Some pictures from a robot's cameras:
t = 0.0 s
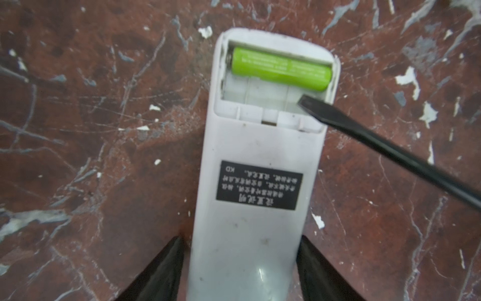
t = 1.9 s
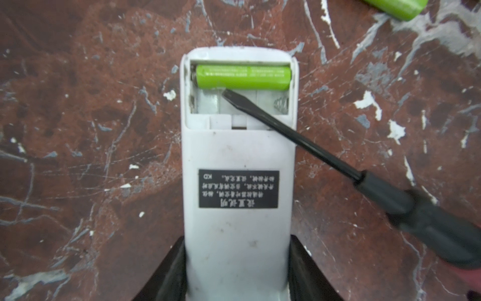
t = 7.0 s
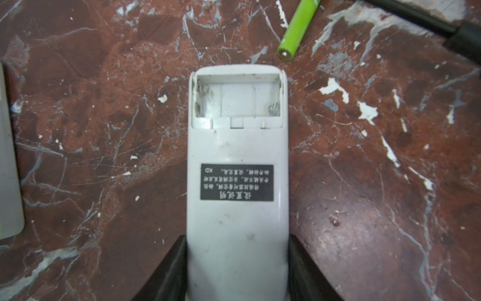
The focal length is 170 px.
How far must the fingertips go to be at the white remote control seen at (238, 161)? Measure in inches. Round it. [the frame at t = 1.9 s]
2 in.
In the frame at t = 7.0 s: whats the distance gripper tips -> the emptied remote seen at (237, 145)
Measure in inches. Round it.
2 in.
